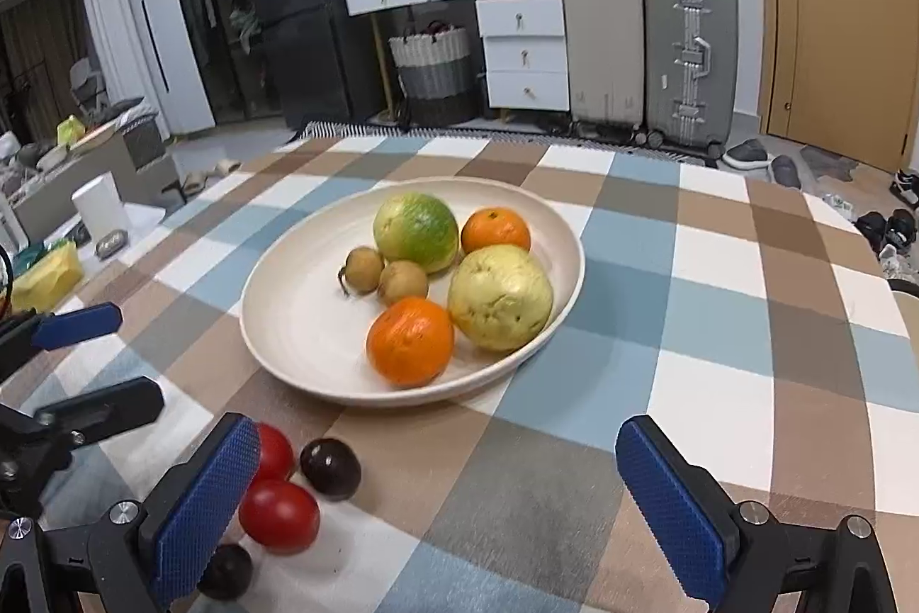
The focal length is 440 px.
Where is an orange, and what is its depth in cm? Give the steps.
Location: (412, 336)
Endpoints: (380, 374), (445, 309)
Span in pixels = √((445 − 380)² + (374 − 309)²) = 92 px
Physical span ≈ 4.0 cm
Distance from the camera = focal length × physical span ÷ span in pixels = 440 × 4.0 ÷ 92 = 19.1 cm
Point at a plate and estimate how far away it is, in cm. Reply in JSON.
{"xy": [302, 329], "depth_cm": 24.5}
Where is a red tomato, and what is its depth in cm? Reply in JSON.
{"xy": [278, 515], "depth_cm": 13.6}
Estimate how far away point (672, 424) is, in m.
0.167
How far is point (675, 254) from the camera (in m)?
0.255
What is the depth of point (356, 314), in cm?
24.9
